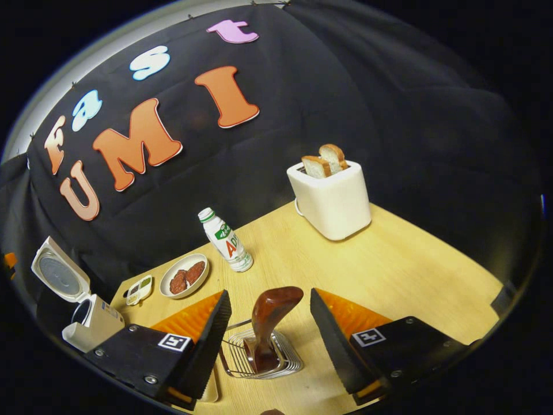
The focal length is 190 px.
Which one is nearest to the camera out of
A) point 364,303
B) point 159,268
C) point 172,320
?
point 172,320

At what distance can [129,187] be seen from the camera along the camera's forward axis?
55.7 centimetres

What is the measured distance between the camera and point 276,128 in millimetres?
599

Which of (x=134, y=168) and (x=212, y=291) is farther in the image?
(x=134, y=168)

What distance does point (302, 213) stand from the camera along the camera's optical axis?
0.544 metres

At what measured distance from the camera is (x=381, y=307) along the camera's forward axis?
0.679 feet

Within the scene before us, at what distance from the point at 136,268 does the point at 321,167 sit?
1.015 metres

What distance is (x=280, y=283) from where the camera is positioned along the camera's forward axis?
13.81 inches

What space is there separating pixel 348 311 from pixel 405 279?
0.219 metres

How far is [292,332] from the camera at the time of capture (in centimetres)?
23.3

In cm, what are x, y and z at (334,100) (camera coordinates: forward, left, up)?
(57.4, -23.0, 47.0)

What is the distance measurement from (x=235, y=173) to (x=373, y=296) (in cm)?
58.8

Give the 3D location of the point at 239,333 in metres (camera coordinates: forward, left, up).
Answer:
(0.258, 0.063, -0.261)

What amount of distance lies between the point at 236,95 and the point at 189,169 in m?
0.346

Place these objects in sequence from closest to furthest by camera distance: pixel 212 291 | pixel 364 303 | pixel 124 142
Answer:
pixel 364 303, pixel 212 291, pixel 124 142

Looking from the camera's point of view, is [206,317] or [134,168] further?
[134,168]

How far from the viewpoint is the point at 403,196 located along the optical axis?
26.97 inches

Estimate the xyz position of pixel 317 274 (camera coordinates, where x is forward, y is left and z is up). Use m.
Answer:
(0.334, -0.081, -0.148)

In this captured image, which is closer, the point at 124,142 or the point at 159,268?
the point at 124,142

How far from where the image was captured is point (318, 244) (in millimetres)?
417

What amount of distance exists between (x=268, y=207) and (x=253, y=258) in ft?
0.988

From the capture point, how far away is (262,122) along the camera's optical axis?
581 mm

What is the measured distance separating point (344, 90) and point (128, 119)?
0.843 meters
